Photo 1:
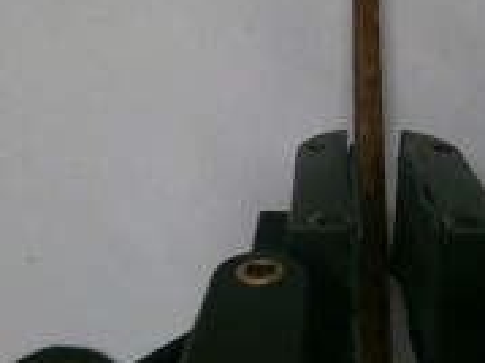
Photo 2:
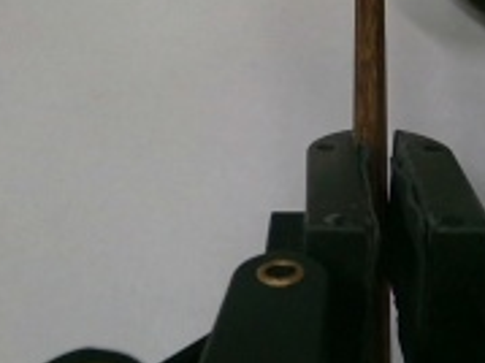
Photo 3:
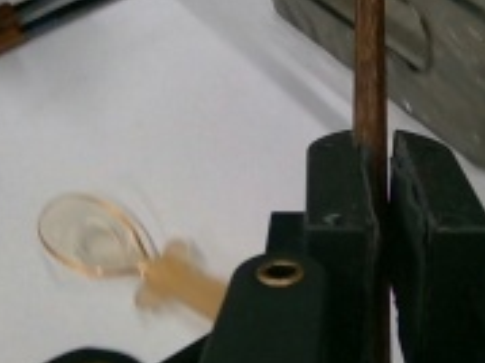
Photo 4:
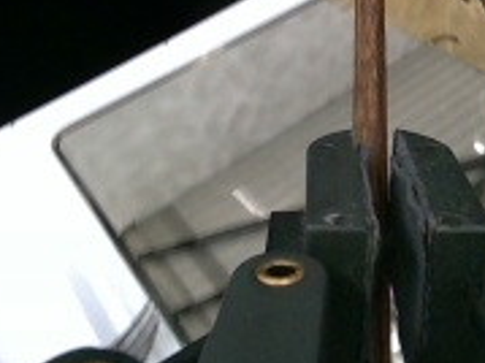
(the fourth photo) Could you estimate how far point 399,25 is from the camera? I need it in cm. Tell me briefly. In camera coordinates, point 399,25 has a depth of 36.6 centimeters.
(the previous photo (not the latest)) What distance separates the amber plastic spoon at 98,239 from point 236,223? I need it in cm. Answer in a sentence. A string stretched from the amber plastic spoon at 98,239 to point 236,223 would measure 5.7 centimeters.
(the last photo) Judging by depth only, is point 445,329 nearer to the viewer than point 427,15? Yes
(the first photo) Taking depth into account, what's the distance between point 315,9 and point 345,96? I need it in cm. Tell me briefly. The estimated distance from point 345,96 to point 315,9 is 2.2 centimeters.
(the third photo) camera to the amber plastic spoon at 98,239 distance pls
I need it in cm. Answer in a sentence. The amber plastic spoon at 98,239 has a depth from the camera of 24.8 centimeters.
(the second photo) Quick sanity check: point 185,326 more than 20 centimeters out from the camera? No
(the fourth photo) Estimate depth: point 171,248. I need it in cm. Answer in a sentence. As far as I can tell, point 171,248 is 31.4 centimeters from the camera.
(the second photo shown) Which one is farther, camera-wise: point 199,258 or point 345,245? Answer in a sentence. Of point 199,258 and point 345,245, the more distant from the viewpoint is point 199,258.
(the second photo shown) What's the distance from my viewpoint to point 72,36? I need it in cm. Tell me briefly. The camera sees point 72,36 at a depth of 18.6 centimeters.
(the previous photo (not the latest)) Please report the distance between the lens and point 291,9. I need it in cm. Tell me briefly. The photo places point 291,9 at a depth of 27.9 centimeters.
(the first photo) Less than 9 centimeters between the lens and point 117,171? No
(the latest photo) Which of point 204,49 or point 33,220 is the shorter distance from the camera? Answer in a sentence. When point 204,49 and point 33,220 are compared by distance to the camera, the closer is point 33,220.
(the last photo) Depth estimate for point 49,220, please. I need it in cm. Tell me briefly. Looking through the camera, point 49,220 is about 35.5 centimeters away.
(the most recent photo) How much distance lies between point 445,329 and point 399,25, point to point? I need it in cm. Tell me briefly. As the crow flies, point 445,329 to point 399,25 is 32.4 centimeters.
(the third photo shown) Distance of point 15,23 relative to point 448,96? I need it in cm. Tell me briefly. distance from point 448,96 to point 15,23 is roughly 24.6 centimeters
